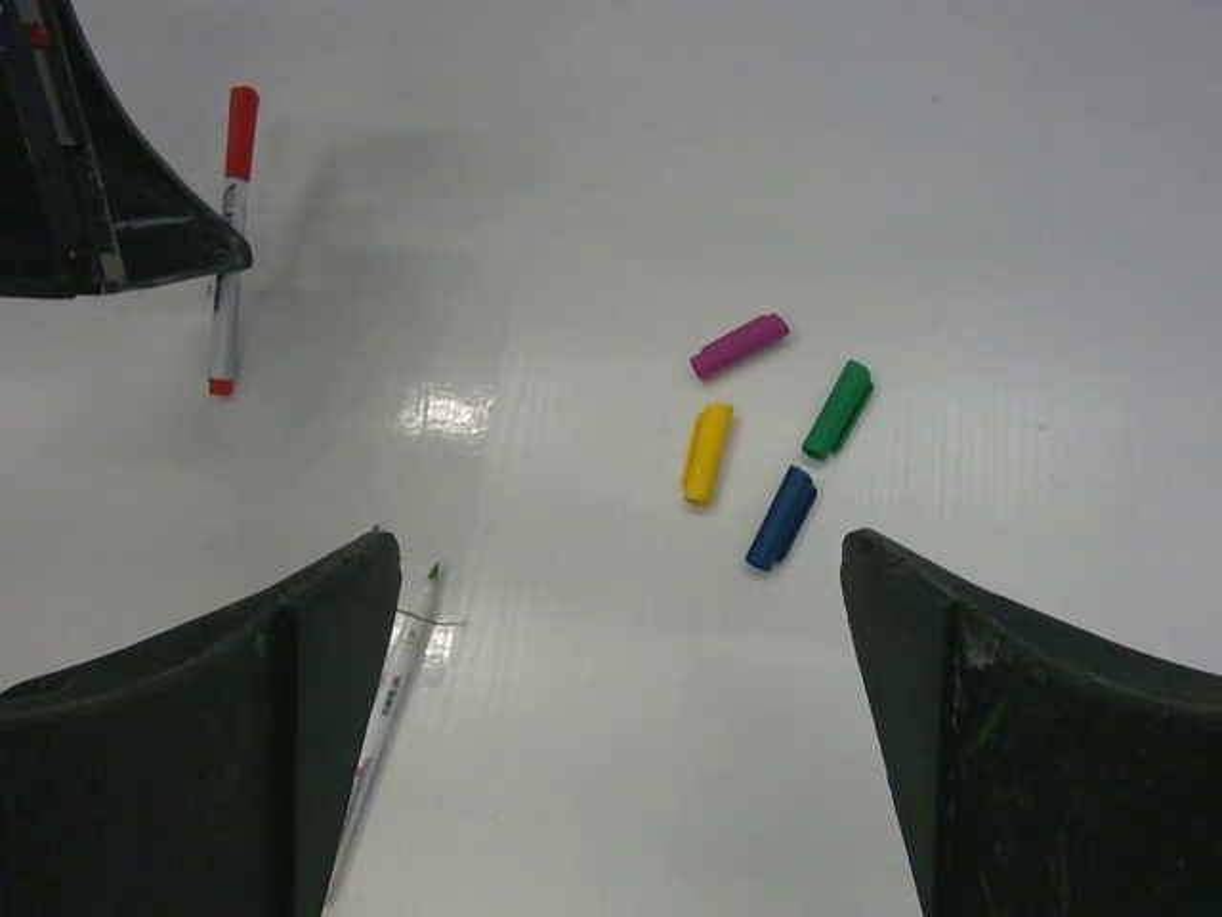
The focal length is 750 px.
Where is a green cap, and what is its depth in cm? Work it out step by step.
Location: (837, 409)
Opposite edges: (815, 459), (864, 367)
Apparent span = √((864 - 815)² + (459 - 367)²) = 104 px
Actual span ≈ 4.3 cm
Distance from the camera = focal length × actual span / apparent span = 750 × 4.3 / 104 = 31.0 cm
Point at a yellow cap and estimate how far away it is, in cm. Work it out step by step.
Location: (707, 453)
Opposite edges: (694, 504), (718, 404)
Apparent span = √((718 - 694)² + (504 - 404)²) = 103 px
Actual span ≈ 4.2 cm
Distance from the camera = focal length × actual span / apparent span = 750 × 4.2 / 103 = 30.6 cm
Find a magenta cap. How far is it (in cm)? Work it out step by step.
Location: (739, 346)
Opposite edges: (693, 370), (784, 321)
Apparent span = √((784 - 693)² + (370 - 321)²) = 103 px
Actual span ≈ 4.3 cm
Distance from the camera = focal length × actual span / apparent span = 750 × 4.3 / 103 = 31.3 cm
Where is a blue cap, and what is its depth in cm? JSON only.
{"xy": [779, 518], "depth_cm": 28.8}
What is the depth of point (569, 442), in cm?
31.9
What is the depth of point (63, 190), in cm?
24.7
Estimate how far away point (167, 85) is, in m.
0.421
